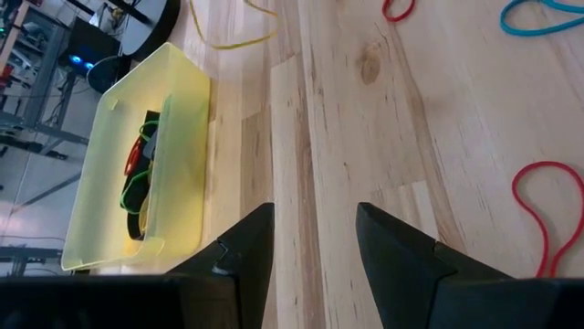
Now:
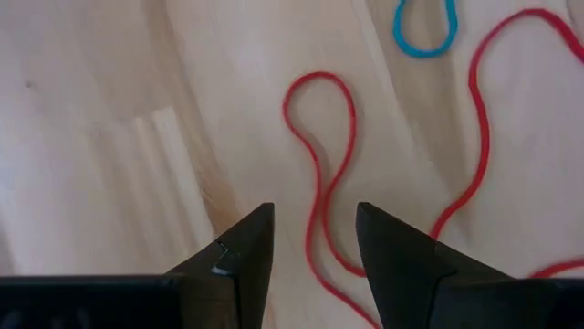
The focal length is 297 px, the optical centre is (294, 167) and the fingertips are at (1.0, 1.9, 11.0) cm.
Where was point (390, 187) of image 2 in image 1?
out of view
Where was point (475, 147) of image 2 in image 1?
out of view
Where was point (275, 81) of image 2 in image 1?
[505, 167]
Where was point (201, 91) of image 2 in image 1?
[446, 172]
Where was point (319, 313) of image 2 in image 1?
out of view
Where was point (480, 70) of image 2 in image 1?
out of view
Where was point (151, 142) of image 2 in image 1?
[409, 202]
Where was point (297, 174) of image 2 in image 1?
[525, 240]
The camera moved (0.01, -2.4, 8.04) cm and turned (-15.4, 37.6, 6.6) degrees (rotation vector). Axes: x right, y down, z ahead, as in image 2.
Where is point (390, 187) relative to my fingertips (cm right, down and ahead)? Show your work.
Same point in image 1: out of view, so can't triangulate
Depth ≈ 13.0 cm
Right of the camera = (x - centre x) · depth / focal length = (390 - 294) · 13.0 / 297 = 4.2 cm
Down from the camera = (y - centre y) · depth / focal length = (187 - 167) · 13.0 / 297 = 0.9 cm
Offset = (right, down, depth) - fingertips = (4.2, 0.9, 13.0) - (1.0, 1.9, 11.0) = (3.2, -1.0, 2.0) cm
If I closed now, would that point be between the fingertips? no
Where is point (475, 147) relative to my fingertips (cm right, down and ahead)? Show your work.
Same point in image 1: out of view, so can't triangulate
Depth ≈ 13.0 cm
Right of the camera = (x - centre x) · depth / focal length = (475 - 294) · 13.0 / 297 = 7.9 cm
Down from the camera = (y - centre y) · depth / focal length = (147 - 167) · 13.0 / 297 = -0.9 cm
Offset = (right, down, depth) - fingertips = (7.9, -0.9, 13.0) - (1.0, 1.9, 11.0) = (6.9, -2.8, 2.0) cm
If I closed now, would that point be between the fingertips? no
